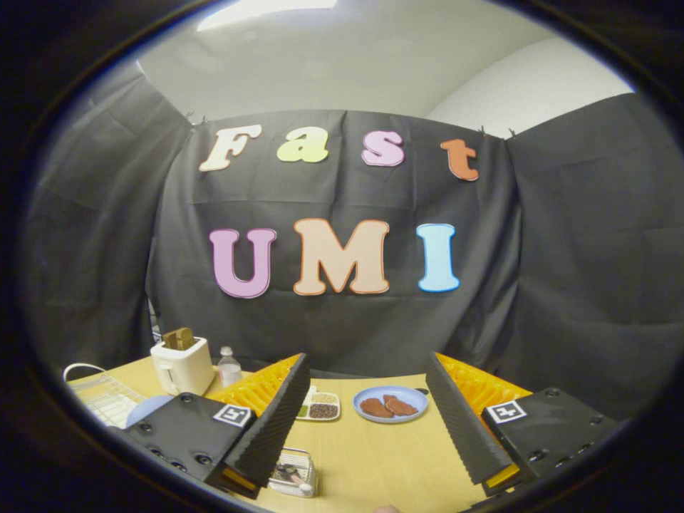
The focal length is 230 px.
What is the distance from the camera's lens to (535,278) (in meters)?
0.692

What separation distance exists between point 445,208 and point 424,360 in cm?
69.2

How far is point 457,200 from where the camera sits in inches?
34.78

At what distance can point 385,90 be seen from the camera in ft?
4.988

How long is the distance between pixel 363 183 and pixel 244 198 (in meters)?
0.499

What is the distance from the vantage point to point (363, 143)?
3.090 ft

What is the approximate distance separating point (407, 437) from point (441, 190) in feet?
3.271

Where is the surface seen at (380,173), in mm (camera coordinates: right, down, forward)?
(150, -399, 910)

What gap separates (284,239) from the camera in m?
0.849

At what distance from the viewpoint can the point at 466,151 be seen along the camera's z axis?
0.932 m

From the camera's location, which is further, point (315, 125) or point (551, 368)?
point (315, 125)

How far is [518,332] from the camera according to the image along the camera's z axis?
2.334 ft

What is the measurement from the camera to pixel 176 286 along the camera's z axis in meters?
0.816

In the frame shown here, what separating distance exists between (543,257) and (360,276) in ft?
2.443

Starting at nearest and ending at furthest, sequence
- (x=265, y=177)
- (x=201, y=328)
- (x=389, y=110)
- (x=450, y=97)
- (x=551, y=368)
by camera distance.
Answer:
(x=551, y=368) < (x=201, y=328) < (x=265, y=177) < (x=450, y=97) < (x=389, y=110)

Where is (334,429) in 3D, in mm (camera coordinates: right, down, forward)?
(-35, 444, 386)

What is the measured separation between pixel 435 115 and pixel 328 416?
2.592 metres

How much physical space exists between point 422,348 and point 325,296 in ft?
1.332

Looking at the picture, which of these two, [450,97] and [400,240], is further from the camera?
[450,97]

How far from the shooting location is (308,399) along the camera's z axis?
0.505 meters

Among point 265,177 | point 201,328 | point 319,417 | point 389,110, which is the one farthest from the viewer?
point 389,110

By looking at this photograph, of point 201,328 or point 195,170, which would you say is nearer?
point 201,328

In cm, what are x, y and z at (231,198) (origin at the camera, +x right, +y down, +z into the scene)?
(-47.8, -28.3, 89.0)
